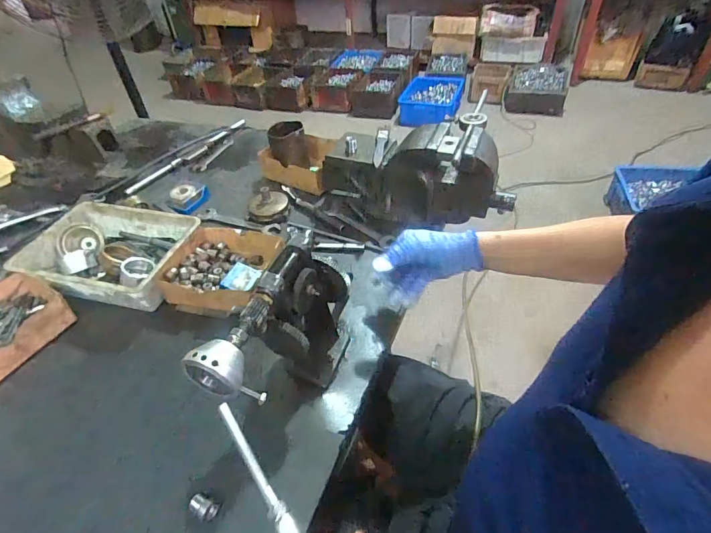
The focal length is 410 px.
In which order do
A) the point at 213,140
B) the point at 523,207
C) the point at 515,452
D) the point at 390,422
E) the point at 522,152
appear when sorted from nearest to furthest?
1. the point at 515,452
2. the point at 390,422
3. the point at 213,140
4. the point at 523,207
5. the point at 522,152

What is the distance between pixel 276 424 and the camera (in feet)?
1.543

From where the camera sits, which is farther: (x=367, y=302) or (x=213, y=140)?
(x=213, y=140)

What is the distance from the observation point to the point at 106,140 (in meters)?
0.912

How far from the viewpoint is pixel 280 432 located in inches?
18.32

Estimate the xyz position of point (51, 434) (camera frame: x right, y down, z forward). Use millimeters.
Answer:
(-373, 207, 500)

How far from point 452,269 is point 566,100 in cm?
242.0

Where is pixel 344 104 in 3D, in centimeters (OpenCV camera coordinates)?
(-7.2, -105.8, 264.9)

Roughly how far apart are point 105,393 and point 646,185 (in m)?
1.914

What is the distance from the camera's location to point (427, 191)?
27.51 inches

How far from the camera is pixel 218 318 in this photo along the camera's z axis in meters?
0.605

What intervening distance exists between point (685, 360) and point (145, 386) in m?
0.573

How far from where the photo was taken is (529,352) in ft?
4.153

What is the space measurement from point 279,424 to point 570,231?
0.404 metres

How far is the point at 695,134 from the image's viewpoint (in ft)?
6.921

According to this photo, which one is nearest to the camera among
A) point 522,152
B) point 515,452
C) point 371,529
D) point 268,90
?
point 515,452

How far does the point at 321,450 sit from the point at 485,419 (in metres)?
0.264

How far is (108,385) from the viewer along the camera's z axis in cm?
55.0

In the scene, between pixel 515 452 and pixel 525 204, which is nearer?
pixel 515 452

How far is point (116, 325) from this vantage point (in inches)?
24.39

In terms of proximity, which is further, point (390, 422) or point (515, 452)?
point (390, 422)

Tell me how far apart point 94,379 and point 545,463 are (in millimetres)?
563

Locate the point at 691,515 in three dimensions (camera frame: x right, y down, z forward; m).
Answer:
(0.120, 0.089, 0.144)
